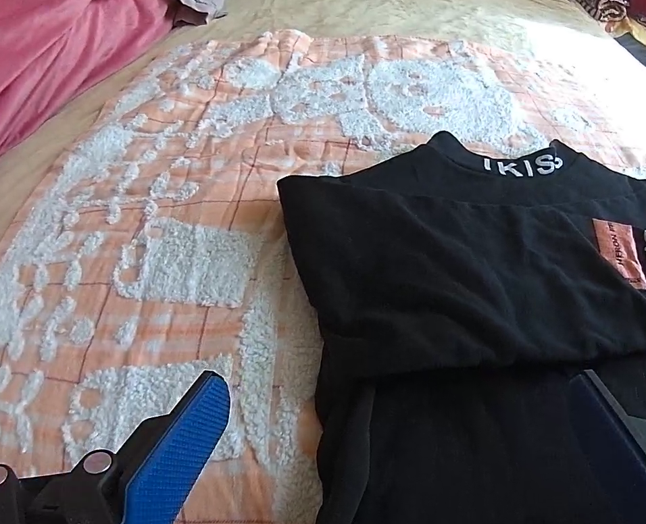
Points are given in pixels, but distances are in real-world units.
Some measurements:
| point-to-point distance the spot at pixel <368, 119>–the spot at pixel <100, 359> | 13 in |
| measured depth of the spot at pixel <644, 98> | 21 in |
| measured depth of the spot at pixel <282, 408> | 9 in |
| d(the spot at pixel <439, 510>, the spot at pixel <282, 408>) | 4 in |
| depth order the spot at pixel <439, 510> vs the spot at pixel <120, 105> - farther | The spot at pixel <120, 105> |
| farther item, the spot at pixel <368, 119> vs the spot at pixel <549, 290> | The spot at pixel <368, 119> |
| the spot at pixel <100, 359> distance from viewpoint | 9 in |
